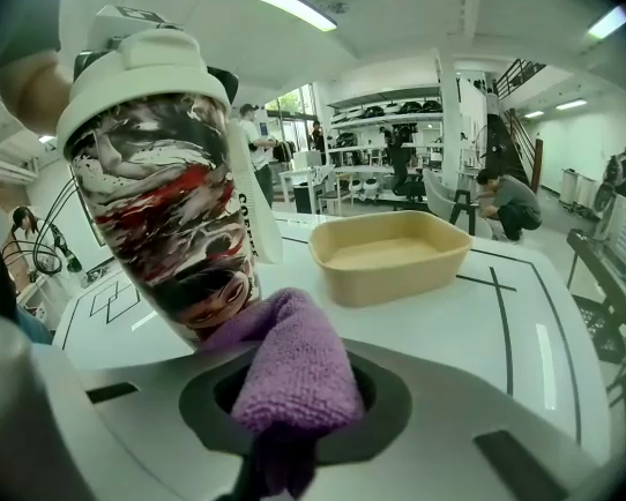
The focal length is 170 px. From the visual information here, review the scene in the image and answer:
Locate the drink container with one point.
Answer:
[169, 194]

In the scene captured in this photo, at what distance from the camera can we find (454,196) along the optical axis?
1250 millimetres

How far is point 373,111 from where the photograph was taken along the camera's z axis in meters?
2.419

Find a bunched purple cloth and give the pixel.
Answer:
[290, 361]

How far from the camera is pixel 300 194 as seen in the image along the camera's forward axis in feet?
9.997

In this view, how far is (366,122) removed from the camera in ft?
8.349

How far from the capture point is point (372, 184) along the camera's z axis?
3104 mm

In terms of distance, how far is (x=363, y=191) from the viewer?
10.722ft

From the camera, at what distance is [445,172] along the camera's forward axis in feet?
7.693

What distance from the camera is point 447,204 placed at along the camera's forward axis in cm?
95.3
